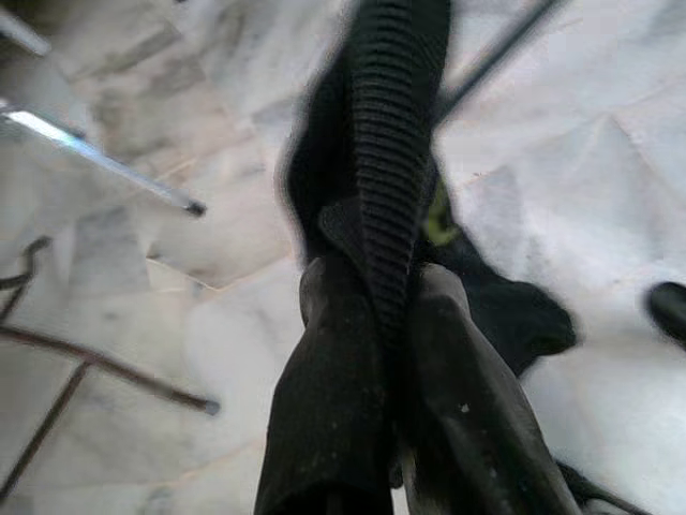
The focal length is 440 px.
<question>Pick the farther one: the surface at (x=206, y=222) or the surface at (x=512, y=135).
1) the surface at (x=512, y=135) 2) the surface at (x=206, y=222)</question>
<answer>2</answer>
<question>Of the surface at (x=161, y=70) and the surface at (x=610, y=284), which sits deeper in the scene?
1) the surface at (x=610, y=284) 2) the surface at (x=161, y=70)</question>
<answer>2</answer>
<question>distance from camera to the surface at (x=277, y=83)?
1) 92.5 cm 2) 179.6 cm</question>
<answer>1</answer>
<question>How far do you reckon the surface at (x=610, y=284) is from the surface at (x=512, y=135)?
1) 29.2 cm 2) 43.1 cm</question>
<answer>1</answer>
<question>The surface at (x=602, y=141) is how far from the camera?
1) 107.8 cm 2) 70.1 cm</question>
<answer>2</answer>
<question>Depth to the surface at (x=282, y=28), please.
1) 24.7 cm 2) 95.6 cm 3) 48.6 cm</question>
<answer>2</answer>
